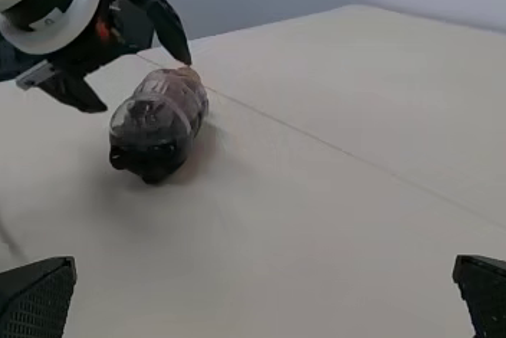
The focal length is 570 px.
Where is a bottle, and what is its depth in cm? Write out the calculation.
Location: (160, 121)
Edges: (122, 104), (195, 137)
Size in the image = sqrt((195 - 122)^2 + (137 - 104)^2) = 80 px
True size: about 6.1 cm
Distance from the camera = focal length * true size / size in the image = 570 * 6.1 / 80 = 43.5 cm
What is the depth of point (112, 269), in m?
0.331
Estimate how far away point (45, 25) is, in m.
0.331
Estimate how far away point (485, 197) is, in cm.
37.5
